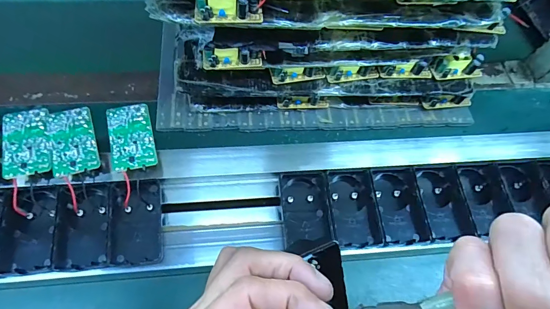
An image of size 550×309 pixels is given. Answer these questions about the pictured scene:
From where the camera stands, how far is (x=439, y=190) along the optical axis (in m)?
0.344

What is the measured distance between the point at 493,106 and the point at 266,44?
1.067ft

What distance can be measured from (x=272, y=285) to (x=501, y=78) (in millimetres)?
481

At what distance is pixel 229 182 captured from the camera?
329 mm

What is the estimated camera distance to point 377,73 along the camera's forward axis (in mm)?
407

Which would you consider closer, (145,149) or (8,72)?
(145,149)

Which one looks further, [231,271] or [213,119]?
[213,119]

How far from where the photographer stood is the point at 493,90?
481 mm

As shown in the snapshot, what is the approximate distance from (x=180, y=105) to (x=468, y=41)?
33.3 cm

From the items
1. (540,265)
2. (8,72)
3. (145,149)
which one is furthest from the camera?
(8,72)

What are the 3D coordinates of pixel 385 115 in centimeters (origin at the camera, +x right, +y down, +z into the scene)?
(13.7, -4.9, 42.9)

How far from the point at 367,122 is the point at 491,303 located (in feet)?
0.976

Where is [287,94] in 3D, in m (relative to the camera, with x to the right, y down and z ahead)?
(0.013, -0.071, 0.390)

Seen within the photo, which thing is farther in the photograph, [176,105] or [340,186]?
[176,105]

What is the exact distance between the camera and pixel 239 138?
0.406 meters

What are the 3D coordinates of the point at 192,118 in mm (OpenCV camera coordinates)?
(-101, -44, 395)

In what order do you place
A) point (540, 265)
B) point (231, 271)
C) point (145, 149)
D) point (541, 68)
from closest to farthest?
point (540, 265) < point (231, 271) < point (145, 149) < point (541, 68)

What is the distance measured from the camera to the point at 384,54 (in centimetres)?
39.1

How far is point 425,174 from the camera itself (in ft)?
1.140

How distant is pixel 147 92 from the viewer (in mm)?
419

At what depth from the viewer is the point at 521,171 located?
0.356 metres

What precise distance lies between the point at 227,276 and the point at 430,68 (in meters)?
0.354

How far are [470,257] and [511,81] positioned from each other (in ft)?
1.445
